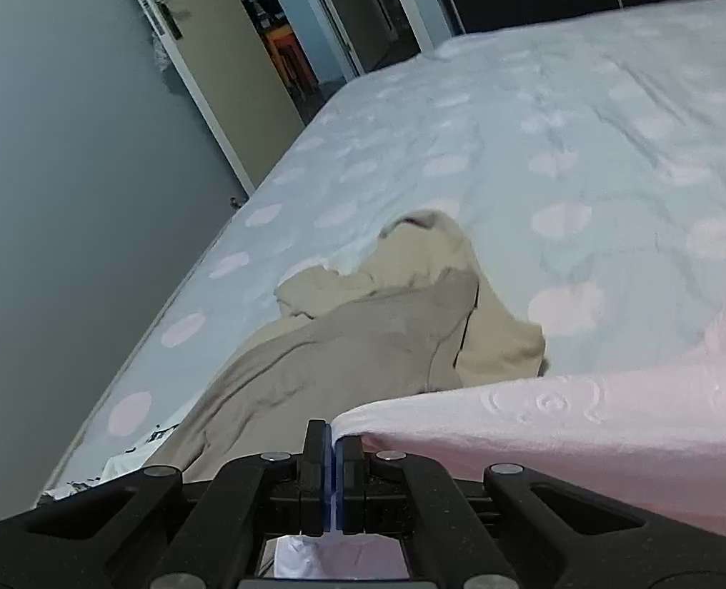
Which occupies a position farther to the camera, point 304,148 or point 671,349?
point 304,148

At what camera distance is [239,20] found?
2223mm

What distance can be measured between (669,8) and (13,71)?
6.036 feet

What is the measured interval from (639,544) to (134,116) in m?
1.91

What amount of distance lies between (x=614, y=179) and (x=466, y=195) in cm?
19.6

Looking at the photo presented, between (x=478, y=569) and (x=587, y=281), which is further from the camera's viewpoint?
(x=587, y=281)

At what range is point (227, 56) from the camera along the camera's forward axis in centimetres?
204.7

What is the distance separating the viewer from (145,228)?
65.53 inches

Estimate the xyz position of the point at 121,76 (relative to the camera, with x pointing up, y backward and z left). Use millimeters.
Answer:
(759, -1603, 821)

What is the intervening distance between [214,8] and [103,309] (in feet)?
4.56

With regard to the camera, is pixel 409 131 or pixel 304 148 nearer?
pixel 409 131

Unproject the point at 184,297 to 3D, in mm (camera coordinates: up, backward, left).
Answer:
(-4, -782, 270)

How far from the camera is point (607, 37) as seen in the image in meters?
1.02

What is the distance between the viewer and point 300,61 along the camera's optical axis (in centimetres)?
353.1

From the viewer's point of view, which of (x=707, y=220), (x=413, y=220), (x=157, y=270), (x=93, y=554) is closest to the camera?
(x=93, y=554)

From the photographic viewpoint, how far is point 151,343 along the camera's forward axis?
708 millimetres

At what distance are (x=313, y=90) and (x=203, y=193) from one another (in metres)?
1.91

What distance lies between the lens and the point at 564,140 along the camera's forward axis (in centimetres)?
70.0

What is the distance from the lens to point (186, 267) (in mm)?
1820

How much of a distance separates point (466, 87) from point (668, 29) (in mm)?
507

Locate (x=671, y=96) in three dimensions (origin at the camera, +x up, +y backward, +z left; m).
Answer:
(0.308, -0.690, -0.481)

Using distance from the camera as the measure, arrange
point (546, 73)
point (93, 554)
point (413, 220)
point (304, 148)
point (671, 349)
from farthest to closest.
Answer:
point (304, 148)
point (546, 73)
point (413, 220)
point (671, 349)
point (93, 554)

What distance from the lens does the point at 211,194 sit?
1952 mm
